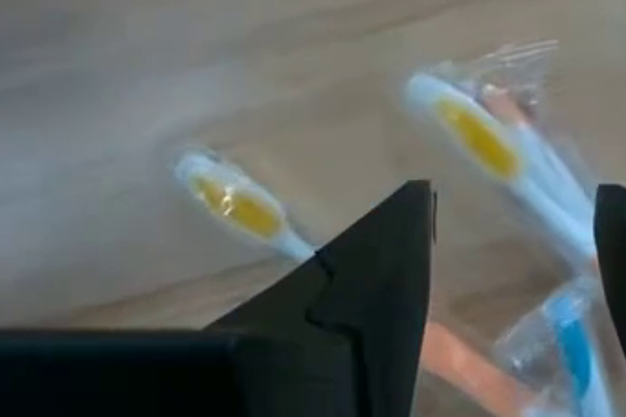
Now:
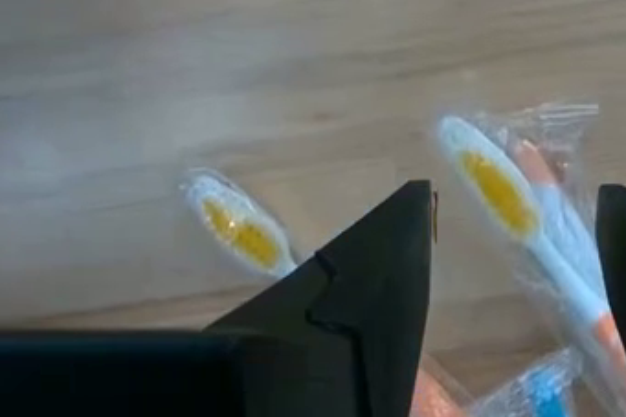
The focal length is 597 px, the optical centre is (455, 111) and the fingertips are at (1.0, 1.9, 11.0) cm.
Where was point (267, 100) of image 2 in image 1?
[242, 69]
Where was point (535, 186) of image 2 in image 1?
[509, 128]
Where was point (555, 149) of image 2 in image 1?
[521, 89]
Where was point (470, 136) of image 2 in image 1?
[441, 92]
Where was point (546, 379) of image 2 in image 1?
[566, 305]
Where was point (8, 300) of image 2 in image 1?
[4, 308]
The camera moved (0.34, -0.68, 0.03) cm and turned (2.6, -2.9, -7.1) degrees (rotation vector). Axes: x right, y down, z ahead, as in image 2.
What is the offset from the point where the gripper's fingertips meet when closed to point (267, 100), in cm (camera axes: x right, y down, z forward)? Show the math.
Same point in image 1: (242, 69)
Lens distortion: small
Corrected for the turn = (242, 69) rotated by (-2.6, 2.9, 7.1) degrees = (281, 73)
Shift in y = 73 - 100 = -27 px
Pixels from centre = 73 - 111 = -38 px
Depth = (focal length * move down - pixels from centre * move ahead) / shift = (597 * (-0.68) - (-38) * 0.03) / (-27) = (-405.96 - (-1.14)) / (-27) = -404.82 / (-27) = 15.0 cm
Right of the camera = (x - centre x) * depth / focal length = (267 - 455) * 15.0 / 597 = -4.7 cm
Down from the camera = (y - centre y) * depth / focal length = (100 - 111) * 15.0 / 597 = -0.3 cm
Offset = (right, down, depth) - fingertips = (-4.7, -0.3, 15.0) - (1.0, 1.9, 11.0) = (-5.7, -2.2, 4.0) cm
Would the fingertips close on that exact spot? no
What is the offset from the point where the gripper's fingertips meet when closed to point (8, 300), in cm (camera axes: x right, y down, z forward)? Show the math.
Same point in image 1: (4, 308)
Lens distortion: small
Corrected for the turn = (4, 308) rotated by (-2.6, 2.9, 7.1) degrees = (22, 276)
Shift in y = 276 - 300 = -24 px
Pixels from centre = 276 - 111 = 165 px
Depth = (focal length * move down - pixels from centre * move ahead) / shift = (597 * (-0.68) - 165 * 0.03) / (-24) = (-405.96 - 4.95) / (-24) = -410.91 / (-24) = 17.1 cm
Right of the camera ≈ -13.0 cm
Down from the camera ≈ 5.5 cm
Offset = (right, down, depth) - fingertips = (-13.0, 5.5, 17.1) - (1.0, 1.9, 11.0) = (-14.0, 3.6, 6.1) cm
Would the fingertips close on that exact spot? no
